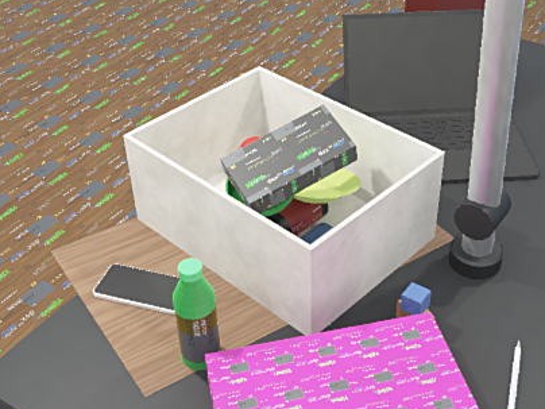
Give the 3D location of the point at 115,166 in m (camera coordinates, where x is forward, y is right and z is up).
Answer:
(2.774, -0.541, 0.131)

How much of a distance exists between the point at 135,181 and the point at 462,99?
2.221ft

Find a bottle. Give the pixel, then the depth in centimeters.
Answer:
[196,315], 104.2 centimeters

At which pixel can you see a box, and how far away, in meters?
(289, 159), 1.184 meters

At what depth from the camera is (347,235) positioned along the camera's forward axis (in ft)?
3.585

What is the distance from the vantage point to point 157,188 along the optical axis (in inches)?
49.87

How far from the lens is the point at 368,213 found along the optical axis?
1.111m

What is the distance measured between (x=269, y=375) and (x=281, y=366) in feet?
0.070

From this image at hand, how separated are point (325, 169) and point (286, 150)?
65 mm

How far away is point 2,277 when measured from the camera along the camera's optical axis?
235.8 centimetres

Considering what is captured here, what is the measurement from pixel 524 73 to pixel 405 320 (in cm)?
85.4

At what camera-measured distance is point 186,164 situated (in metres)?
1.390

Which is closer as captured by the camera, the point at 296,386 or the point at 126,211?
the point at 296,386

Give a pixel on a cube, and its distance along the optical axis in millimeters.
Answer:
(416, 300), 1106 millimeters

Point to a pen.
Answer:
(514, 384)

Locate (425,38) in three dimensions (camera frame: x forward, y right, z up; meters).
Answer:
(1.544, 0.299, 0.324)

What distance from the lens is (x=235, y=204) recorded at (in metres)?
1.120

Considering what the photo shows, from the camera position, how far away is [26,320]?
2219 mm

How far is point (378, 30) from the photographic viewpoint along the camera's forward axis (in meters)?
1.539
